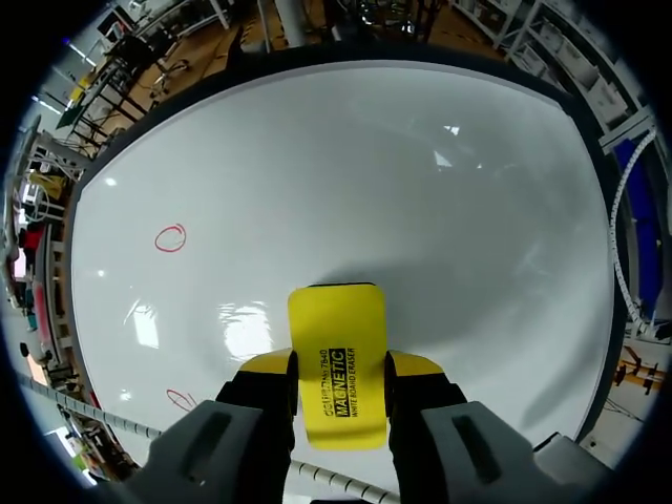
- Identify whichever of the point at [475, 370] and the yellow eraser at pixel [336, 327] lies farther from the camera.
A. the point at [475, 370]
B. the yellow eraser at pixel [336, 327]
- A.
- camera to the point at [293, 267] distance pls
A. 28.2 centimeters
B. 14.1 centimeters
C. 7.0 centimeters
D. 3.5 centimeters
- B.
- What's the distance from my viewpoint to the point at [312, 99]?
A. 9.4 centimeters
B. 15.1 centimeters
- B.
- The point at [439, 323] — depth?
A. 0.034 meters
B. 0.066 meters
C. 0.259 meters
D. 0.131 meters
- D.
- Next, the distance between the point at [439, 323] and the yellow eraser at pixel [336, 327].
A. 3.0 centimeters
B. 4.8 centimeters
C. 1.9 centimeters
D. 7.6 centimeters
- D.
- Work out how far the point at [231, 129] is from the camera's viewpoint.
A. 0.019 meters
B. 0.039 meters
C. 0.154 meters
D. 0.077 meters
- C.
